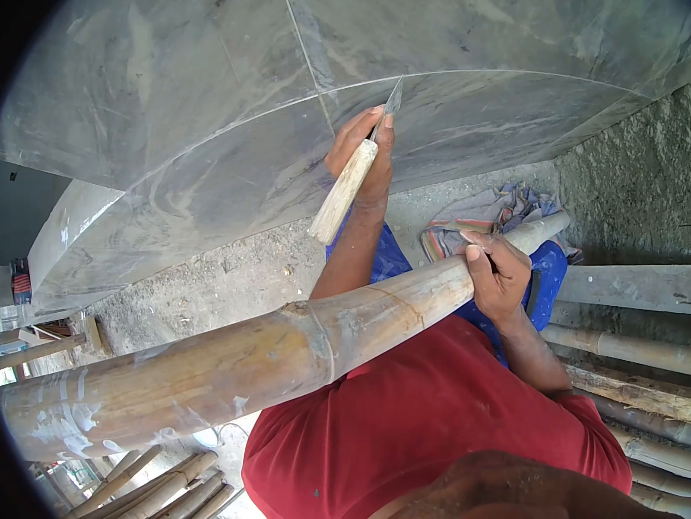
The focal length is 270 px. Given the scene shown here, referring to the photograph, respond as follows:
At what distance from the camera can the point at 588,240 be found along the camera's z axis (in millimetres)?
642

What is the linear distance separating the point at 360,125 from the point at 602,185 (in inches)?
31.93

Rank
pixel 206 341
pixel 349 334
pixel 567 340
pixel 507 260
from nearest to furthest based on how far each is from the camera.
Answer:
pixel 206 341 < pixel 349 334 < pixel 507 260 < pixel 567 340

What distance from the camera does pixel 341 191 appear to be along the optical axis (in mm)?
262

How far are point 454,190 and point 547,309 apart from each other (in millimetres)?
506

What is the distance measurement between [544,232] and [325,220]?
51.3 centimetres

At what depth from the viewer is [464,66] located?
0.226m

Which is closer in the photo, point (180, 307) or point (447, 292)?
point (447, 292)

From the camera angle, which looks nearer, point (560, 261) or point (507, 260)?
point (507, 260)

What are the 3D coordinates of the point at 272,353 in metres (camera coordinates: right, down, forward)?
(-0.045, 0.055, 0.148)

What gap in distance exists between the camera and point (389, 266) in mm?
623

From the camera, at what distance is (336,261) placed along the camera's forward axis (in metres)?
0.382

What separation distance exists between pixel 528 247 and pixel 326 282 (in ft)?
1.184

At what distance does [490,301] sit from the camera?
26.2cm

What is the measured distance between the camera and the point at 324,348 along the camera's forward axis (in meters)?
0.164

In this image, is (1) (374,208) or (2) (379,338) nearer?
(2) (379,338)

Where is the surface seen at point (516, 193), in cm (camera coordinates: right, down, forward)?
(57.7, -22.9, 75.0)

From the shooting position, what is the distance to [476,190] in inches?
32.31

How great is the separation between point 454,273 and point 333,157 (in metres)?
0.191

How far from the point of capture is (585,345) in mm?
424

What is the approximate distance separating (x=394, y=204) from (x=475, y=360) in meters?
0.644

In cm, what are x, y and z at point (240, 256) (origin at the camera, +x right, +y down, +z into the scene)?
(-39.5, -0.9, 94.3)

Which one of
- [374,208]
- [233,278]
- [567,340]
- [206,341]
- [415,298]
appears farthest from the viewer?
[233,278]
